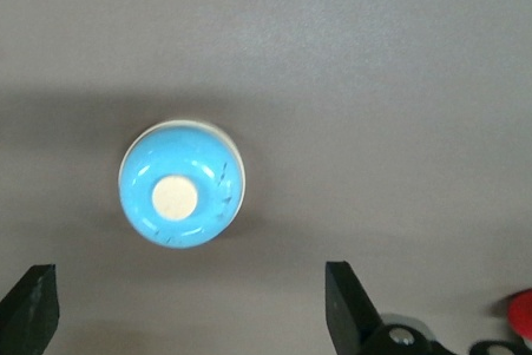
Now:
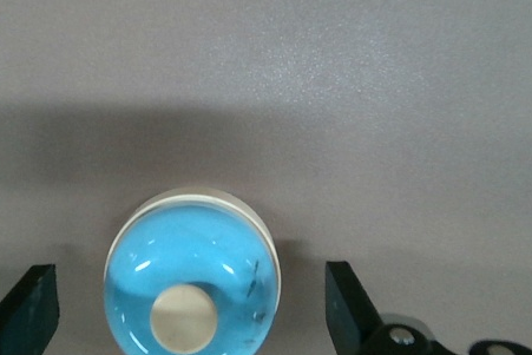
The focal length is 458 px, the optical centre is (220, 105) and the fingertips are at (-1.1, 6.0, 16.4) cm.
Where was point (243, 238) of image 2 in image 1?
[217, 150]
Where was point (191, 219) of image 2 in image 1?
[181, 135]
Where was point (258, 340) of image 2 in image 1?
[227, 216]
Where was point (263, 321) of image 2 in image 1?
[230, 202]
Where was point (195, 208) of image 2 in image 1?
[182, 129]
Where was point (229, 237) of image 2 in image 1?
[206, 147]
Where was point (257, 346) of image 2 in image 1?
[226, 221]
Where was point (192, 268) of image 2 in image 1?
[180, 166]
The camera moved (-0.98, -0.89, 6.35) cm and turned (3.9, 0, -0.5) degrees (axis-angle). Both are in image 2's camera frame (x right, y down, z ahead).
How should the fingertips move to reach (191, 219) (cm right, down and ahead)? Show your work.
Match in image 1: (181, 135)
Lens distortion: small
With the camera's turn undone = (181, 135) rotated by (-3.9, 0, 0.5) degrees = (180, 166)
Parallax in y = 166 − 219 = -53 px
Pixels from centre = 166 − 105 = 61 px
Depth = (focal length × move down − pixels from centre × move ahead) ÷ parallax = (458 × (-0.89) − 61 × 6.35) ÷ (-53) = (-407.62 − 387.35) ÷ (-53) = -794.97 ÷ (-53) = 15.0 cm
Right of the camera = (x − centre x) × depth ÷ focal length = (191 − 220) × 15.0 ÷ 458 = -0.9 cm
Down from the camera = (y − centre y) × depth ÷ focal length = (219 − 105) × 15.0 ÷ 458 = 3.7 cm
From the fingertips = (right, down, depth) − fingertips = (-0.9, 3.7, 15.0) − (-1.1, 6.0, 16.4) = (0.2, -2.3, -1.4) cm
If I closed now, would that point be between the fingertips? no
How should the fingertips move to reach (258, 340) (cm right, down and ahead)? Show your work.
Match in image 1: (227, 216)
Lens distortion: small
With the camera's turn undone = (227, 216) rotated by (-3.9, 0, 0.5) degrees = (226, 250)
Parallax in y = 250 − 340 = -90 px
Pixels from centre = 250 − 105 = 145 px
Depth = (focal length × move down − pixels from centre × move ahead) ÷ parallax = (458 × (-0.89) − 145 × 6.35) ÷ (-90) = (-407.62 − 920.75) ÷ (-90) = -1328.37 ÷ (-90) = 14.8 cm
Right of the camera = (x − centre x) × depth ÷ focal length = (258 − 220) × 14.8 ÷ 458 = 1.2 cm
Down from the camera = (y − centre y) × depth ÷ focal length = (340 − 105) × 14.8 ÷ 458 = 7.6 cm
From the fingertips = (right, down, depth) − fingertips = (1.2, 7.6, 14.8) − (-1.1, 6.0, 16.4) = (2.3, 1.6, -1.6) cm
If I closed now, would that point be between the fingertips? maybe
